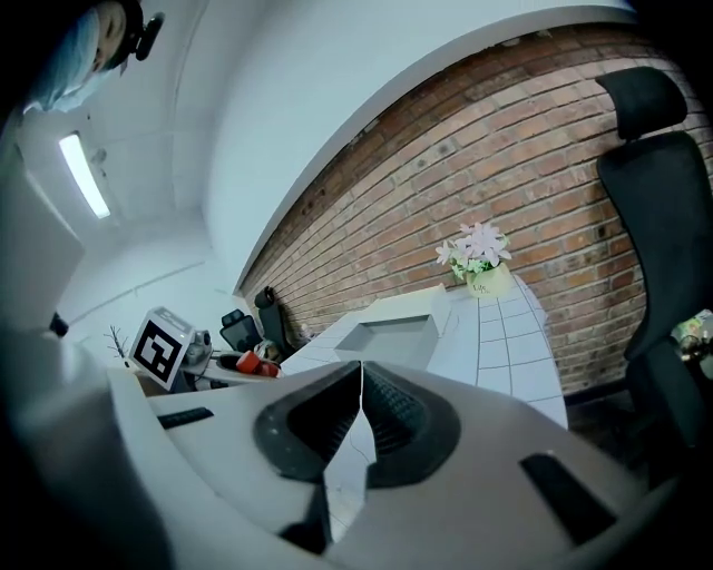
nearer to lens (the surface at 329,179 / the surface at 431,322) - The surface at 431,322
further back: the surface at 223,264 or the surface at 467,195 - The surface at 223,264
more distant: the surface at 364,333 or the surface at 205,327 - The surface at 205,327
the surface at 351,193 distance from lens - 67.9 cm
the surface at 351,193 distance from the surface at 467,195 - 45.6 cm
